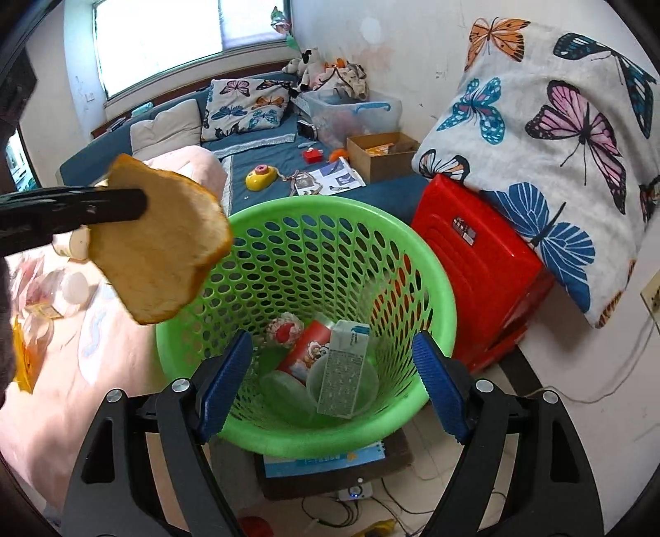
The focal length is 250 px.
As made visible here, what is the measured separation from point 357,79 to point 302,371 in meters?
1.309

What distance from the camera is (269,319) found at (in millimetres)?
385

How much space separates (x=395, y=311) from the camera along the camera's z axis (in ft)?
0.987

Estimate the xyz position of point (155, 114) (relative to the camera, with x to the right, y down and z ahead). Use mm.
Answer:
(-1335, -1149, 1308)

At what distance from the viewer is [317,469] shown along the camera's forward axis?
296mm

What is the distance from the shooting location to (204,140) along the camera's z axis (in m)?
1.435

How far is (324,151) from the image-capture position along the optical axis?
106.0cm

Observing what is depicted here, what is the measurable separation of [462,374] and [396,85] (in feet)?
3.737

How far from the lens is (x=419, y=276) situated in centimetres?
24.4

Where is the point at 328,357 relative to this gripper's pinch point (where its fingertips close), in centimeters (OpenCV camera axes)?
(-0.5, 6.3, 13.6)

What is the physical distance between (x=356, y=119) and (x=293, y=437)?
3.388ft

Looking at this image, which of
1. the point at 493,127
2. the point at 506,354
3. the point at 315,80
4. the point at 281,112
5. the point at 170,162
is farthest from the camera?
the point at 281,112

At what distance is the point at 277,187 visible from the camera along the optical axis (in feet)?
2.896

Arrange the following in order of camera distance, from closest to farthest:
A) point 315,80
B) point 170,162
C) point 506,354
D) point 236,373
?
1. point 236,373
2. point 170,162
3. point 506,354
4. point 315,80

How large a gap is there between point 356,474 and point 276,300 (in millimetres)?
306

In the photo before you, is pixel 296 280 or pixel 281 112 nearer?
pixel 296 280

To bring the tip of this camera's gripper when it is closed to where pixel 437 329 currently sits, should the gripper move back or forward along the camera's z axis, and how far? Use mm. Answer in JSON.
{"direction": "forward", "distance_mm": 58}

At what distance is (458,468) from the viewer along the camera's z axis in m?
0.042

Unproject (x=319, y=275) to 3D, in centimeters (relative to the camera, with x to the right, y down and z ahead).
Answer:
(-2.0, 1.3, 37.1)

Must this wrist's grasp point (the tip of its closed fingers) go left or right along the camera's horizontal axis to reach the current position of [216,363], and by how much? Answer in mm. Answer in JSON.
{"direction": "left", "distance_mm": 45}

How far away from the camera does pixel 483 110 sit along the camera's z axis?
0.368 m

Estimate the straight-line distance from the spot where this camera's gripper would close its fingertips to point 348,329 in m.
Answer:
0.141

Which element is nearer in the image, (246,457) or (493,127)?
(246,457)

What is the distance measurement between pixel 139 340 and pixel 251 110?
5.595 ft

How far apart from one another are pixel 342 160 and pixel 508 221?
0.727 meters

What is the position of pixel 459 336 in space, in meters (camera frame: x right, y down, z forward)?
(0.253, 0.138, 0.448)

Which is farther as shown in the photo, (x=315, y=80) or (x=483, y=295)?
(x=315, y=80)
